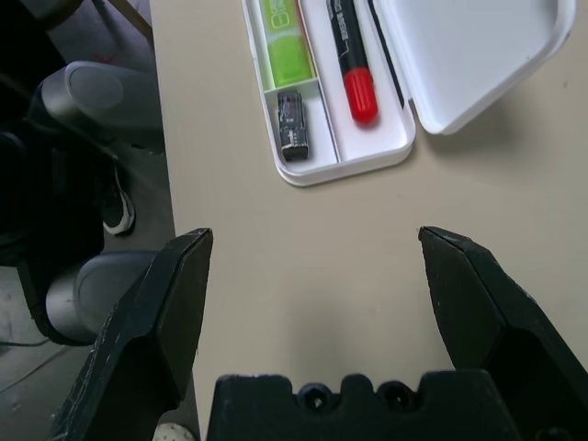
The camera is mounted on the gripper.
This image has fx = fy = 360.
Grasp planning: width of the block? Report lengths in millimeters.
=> ~17 mm
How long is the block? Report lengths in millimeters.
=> ~46 mm
